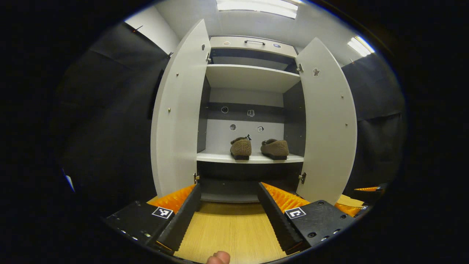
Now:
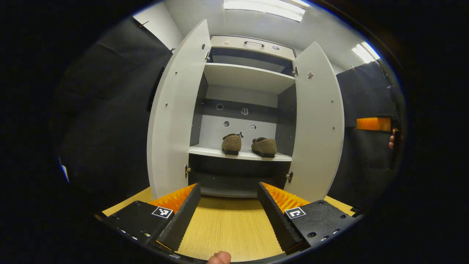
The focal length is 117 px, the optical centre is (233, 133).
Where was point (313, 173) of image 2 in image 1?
[327, 173]
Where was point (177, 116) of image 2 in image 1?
[181, 122]
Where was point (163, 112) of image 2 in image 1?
[166, 118]
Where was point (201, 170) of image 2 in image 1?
[211, 177]
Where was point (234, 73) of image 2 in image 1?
[237, 74]
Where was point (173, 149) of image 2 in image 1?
[180, 157]
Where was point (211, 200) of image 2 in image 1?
[223, 206]
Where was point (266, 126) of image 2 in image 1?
[274, 127]
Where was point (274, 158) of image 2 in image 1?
[286, 160]
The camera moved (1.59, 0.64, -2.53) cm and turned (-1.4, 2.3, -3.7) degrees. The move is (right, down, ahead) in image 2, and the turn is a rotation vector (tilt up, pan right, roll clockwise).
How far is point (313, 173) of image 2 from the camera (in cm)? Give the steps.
Match in image 1: (327, 173)
Lens distortion: too large to triangulate
Estimated depth: about 31.9 cm
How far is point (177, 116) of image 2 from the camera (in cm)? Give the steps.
Match in image 1: (181, 122)
Lens distortion: too large to triangulate
Estimated depth: about 29.3 cm
